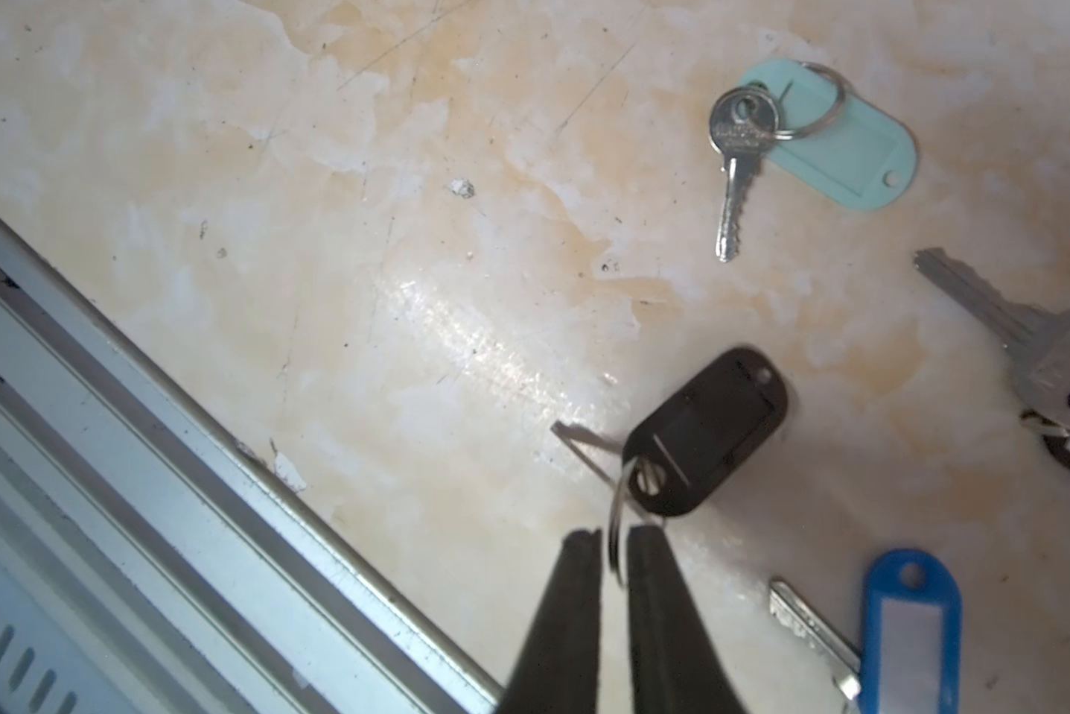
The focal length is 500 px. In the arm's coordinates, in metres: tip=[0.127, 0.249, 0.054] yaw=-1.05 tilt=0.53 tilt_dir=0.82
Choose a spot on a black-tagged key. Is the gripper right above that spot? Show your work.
Black-tagged key: pixel (695, 438)
Where the gripper would land: (634, 500)
Gap right in the picture ≈ 0.015 m
Gap up in the picture ≈ 0.014 m
Picture right, in the arm's axes = (cos(yaw), sin(yaw)) = (cos(-1.05), sin(-1.05)) = (0.498, -0.867)
Picture up, in the arm's axes = (-sin(yaw), cos(yaw)) = (0.867, 0.498)
Move = gap right × picture right + gap up × picture up = 0.015 × (0.498, -0.867) + 0.014 × (0.867, 0.498) = (0.020, -0.006) m
Target = tip + move = (0.127, 0.249) + (0.020, -0.006) = (0.147, 0.243) m
Distance to move = √(0.020² + (-0.006)²) = 0.021 m
Lined up (within 0.02 m)? 0.021 ≥ 0.02, so no
